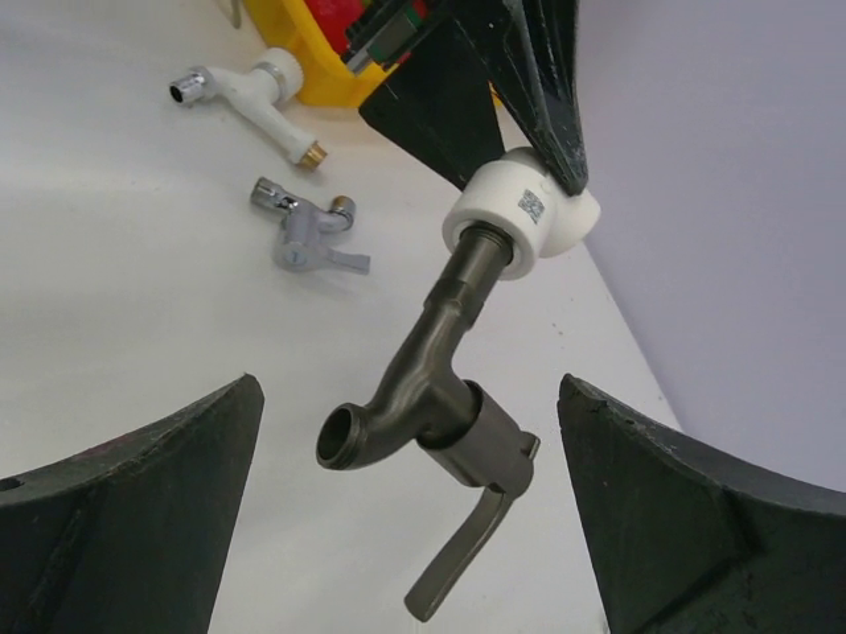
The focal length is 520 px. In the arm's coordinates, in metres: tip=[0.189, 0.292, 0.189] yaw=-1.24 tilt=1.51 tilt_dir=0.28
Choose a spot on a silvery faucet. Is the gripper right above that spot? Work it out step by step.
Silvery faucet: at (312, 238)
Spot straight below the gripper: (409, 391)
Gap right in the image ≈ 0.024 m (measured in the arm's xy plane; from this camera angle, the point appears left of the landing spot)
Gap up in the image ≈ 0.187 m
Image right, in the arm's axes = (cos(yaw), sin(yaw)) = (cos(-1.24), sin(-1.24)) = (0.325, -0.946)
Image up, in the arm's axes = (-sin(yaw), cos(yaw)) = (0.946, 0.325)
Move = gap right × image right + gap up × image up = 0.024 × (0.325, -0.946) + 0.187 × (0.946, 0.325) = (0.185, 0.038) m
Target = tip + move = (0.189, 0.292) + (0.185, 0.038) = (0.374, 0.330) m
Length of the move = √(0.185² + 0.038²) = 0.189 m
Lined up (within 0.02 m)? 0.189 ≥ 0.02, so no
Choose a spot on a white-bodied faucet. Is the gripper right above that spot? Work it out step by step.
White-bodied faucet: at (259, 99)
Spot straight below the gripper: (409, 391)
Gap right in the image ≈ -0.038 m
Gap up in the image ≈ 0.294 m
Image right, in the arm's axes = (cos(yaw), sin(yaw)) = (cos(-1.24), sin(-1.24)) = (0.325, -0.946)
Image up, in the arm's axes = (-sin(yaw), cos(yaw)) = (0.946, 0.325)
Move = gap right × image right + gap up × image up = -0.038 × (0.325, -0.946) + 0.294 × (0.946, 0.325) = (0.266, 0.131) m
Target = tip + move = (0.189, 0.292) + (0.266, 0.131) = (0.455, 0.423) m
Length of the move = √(0.266² + 0.131²) = 0.297 m
Lined up (within 0.02 m)? 0.297 ≥ 0.02, so no
